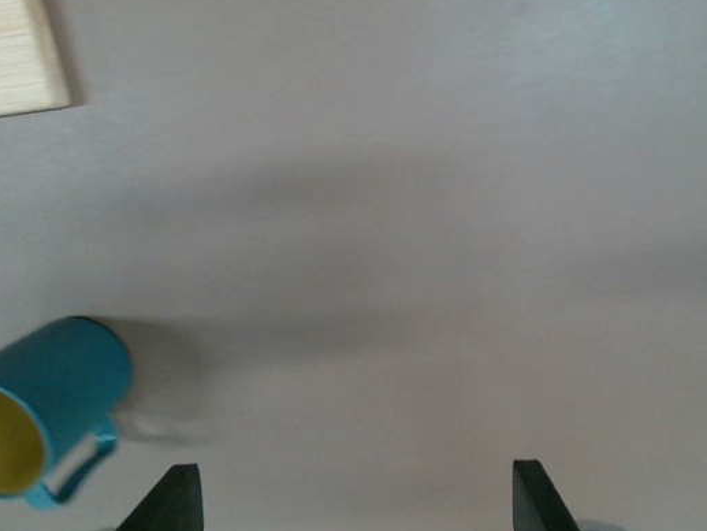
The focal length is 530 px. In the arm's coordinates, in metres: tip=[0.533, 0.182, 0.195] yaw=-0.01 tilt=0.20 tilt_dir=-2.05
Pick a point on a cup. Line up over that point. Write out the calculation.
Cup: at (26, 405)
Spot straight below the gripper: (400, 283)
Offset right in the picture ≈ -0.198 m
Offset up in the picture ≈ -0.043 m
Picture right, in the arm's axes = (cos(yaw), sin(yaw)) = (cos(-0.01), sin(-0.01)) = (1.000, -0.010)
Picture up, in the arm's axes = (-sin(yaw), cos(yaw)) = (0.010, 1.000)
Move = offset right · picture right + offset up · picture up = -0.198 · (1.000, -0.010) + (-0.043) · (0.010, 1.000) = (-0.198, -0.041) m
Goal = tip + move = (0.533, 0.182) + (-0.198, -0.041) = (0.335, 0.141) m
Length of the move = √((-0.198)² + (-0.041)²) = 0.202 m
Lined up already (within 0.02 m)? 0.202 ≥ 0.02, so no
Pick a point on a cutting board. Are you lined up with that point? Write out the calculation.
Cutting board: at (4, 56)
Spot straight below the gripper: (400, 283)
Offset right in the picture ≈ -0.237 m
Offset up in the picture ≈ 0.144 m
Picture right, in the arm's axes = (cos(yaw), sin(yaw)) = (cos(-0.01), sin(-0.01)) = (1.000, -0.010)
Picture up, in the arm's axes = (-sin(yaw), cos(yaw)) = (0.010, 1.000)
Move = offset right · picture right + offset up · picture up = -0.237 · (1.000, -0.010) + 0.144 · (0.010, 1.000) = (-0.236, 0.146) m
Goal = tip + move = (0.533, 0.182) + (-0.236, 0.146) = (0.297, 0.328) m
Length of the move = √((-0.236)² + 0.146²) = 0.278 m
Lined up (within 0.02 m)? 0.278 ≥ 0.02, so no
